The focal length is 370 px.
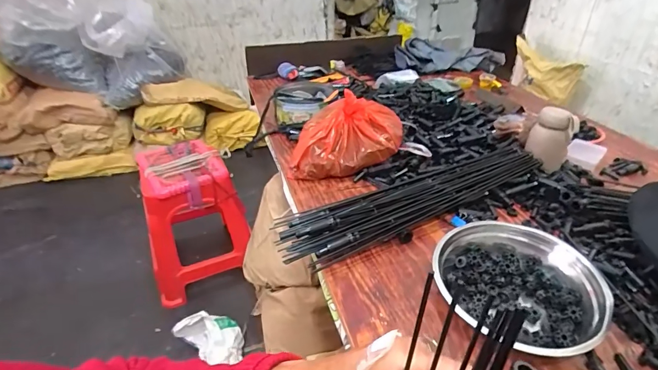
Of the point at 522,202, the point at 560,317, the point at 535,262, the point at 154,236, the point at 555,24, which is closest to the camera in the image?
the point at 560,317

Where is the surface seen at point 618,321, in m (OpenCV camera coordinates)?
(0.399, 0.188, 0.491)

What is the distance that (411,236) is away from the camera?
0.647 meters

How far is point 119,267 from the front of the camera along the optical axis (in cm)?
169.4

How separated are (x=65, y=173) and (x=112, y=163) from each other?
26.5cm

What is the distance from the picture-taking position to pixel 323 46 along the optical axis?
4.759ft

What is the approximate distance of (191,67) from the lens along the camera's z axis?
255.4 centimetres

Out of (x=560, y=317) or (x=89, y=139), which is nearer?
(x=560, y=317)

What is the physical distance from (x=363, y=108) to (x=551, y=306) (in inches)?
20.73

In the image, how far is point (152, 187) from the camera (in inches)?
51.37

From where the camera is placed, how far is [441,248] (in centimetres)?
55.0

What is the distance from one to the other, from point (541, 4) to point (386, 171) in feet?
6.652

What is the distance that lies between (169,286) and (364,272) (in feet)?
3.675

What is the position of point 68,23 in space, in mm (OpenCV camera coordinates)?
(-1407, -879, 2086)

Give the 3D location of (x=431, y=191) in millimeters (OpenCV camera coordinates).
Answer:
(197, 12, 698)

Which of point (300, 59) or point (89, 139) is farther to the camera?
point (89, 139)

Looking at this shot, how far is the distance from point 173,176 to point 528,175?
1129mm

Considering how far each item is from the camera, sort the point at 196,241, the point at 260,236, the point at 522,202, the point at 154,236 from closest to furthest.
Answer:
the point at 522,202 → the point at 260,236 → the point at 154,236 → the point at 196,241

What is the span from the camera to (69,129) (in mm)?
2127

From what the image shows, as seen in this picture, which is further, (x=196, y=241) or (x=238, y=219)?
(x=196, y=241)

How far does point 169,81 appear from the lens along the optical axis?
2.327 m

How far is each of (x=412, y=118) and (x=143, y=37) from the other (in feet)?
6.271

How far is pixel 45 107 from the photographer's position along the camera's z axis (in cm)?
208.7
